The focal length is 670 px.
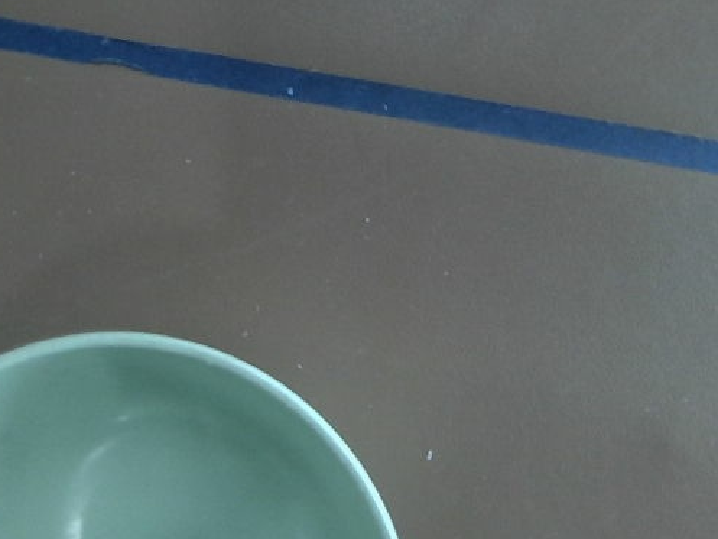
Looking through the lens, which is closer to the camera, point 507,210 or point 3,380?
point 3,380

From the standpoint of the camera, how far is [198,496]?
198mm

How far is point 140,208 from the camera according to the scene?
20.4 centimetres

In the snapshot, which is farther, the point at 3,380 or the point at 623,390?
the point at 623,390

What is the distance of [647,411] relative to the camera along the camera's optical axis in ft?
0.679

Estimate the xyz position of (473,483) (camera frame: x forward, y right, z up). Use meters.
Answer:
(0.206, 0.034, -0.065)

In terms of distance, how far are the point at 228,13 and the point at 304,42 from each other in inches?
1.00

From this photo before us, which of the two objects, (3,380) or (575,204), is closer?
(3,380)

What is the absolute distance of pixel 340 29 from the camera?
20.5 cm

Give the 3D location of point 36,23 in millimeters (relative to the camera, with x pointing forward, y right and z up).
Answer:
(204, -101, 77)

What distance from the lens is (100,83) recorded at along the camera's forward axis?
204 millimetres

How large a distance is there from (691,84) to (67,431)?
0.697 ft

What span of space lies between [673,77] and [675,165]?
0.089ft

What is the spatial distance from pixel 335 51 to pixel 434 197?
2.15 inches

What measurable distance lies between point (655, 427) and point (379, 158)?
11.6cm

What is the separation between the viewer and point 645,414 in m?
0.207

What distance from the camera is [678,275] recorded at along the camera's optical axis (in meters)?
0.207

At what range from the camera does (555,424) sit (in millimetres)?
206

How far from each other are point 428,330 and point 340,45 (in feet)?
0.302

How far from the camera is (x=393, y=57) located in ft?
0.674

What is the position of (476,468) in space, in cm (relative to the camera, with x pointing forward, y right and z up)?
(20.6, 3.5, -6.0)
